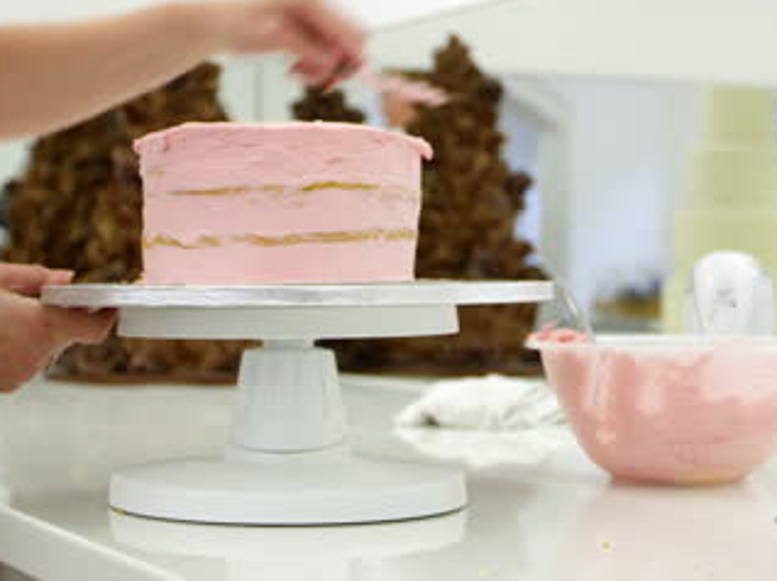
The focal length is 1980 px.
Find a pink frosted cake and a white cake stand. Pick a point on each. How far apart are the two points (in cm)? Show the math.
Pink frosted cake: pixel (279, 203), depth ~ 118.1 cm
White cake stand: pixel (291, 399), depth ~ 121.0 cm
Difference across the image ~ 11.9 cm
Depth difference = 121.0 - 118.1 = 2.9 cm
Straight-line distance = sqrt(difference across the image**2 + depth difference**2) = sqrt(11.9**2 + 2.9**2) = 12.2 cm
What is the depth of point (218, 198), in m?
1.190
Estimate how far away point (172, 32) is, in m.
1.383
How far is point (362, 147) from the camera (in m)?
1.195
